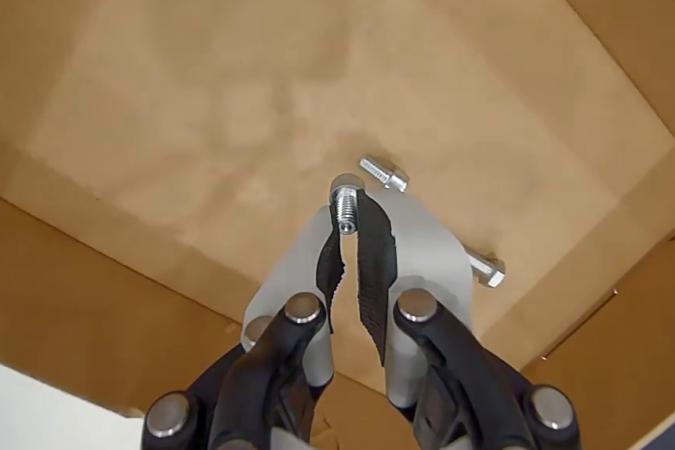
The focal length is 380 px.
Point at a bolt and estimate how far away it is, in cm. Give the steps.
Location: (390, 176)
Edge pixels: (359, 163), (407, 184)
Span in the image = √((407 − 359)² + (184 − 163)²) = 52 px
Actual span ≈ 2.2 cm
Depth = focal length × actual span ÷ span in the image = 380 × 2.2 ÷ 52 = 16.1 cm
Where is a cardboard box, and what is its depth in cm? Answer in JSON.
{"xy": [606, 38], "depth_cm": 14.5}
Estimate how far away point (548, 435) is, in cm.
6.5
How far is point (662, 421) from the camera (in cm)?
15.4
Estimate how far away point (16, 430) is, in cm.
20.6
